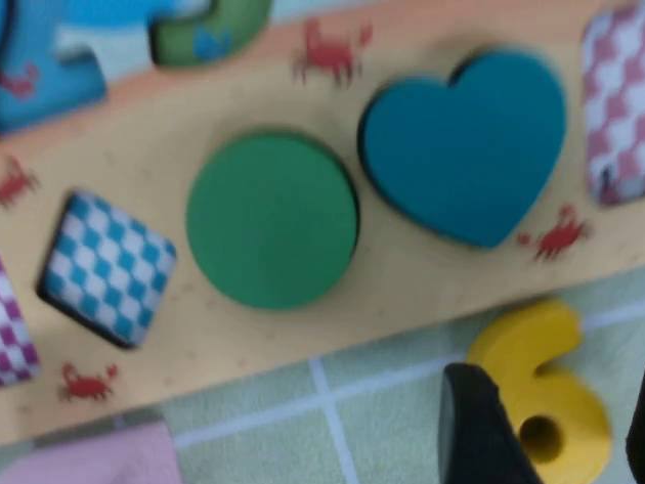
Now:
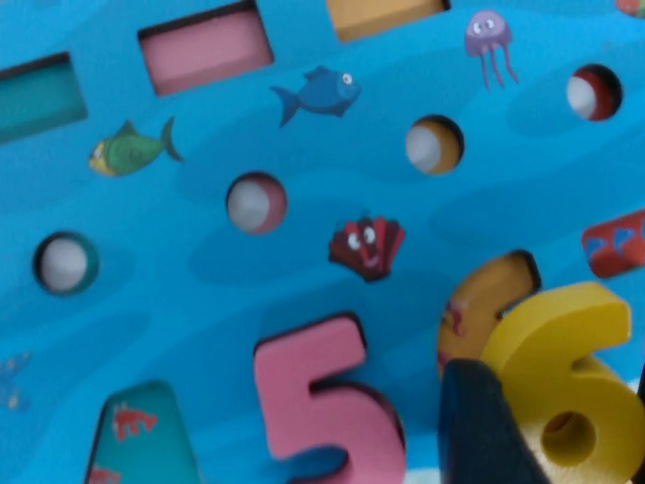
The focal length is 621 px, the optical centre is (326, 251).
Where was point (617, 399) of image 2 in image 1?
moved
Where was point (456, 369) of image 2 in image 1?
on the gripper
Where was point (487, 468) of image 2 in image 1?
on the gripper
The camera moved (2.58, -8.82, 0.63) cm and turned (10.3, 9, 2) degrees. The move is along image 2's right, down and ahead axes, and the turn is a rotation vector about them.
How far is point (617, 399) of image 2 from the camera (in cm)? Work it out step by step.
Same point in image 1: it moved, so can't triangulate
Depth ≈ 11.1 cm
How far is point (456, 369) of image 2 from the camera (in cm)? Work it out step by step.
Same point in image 1: it moves with the camera, so can't triangulate
Depth ≈ 10.9 cm
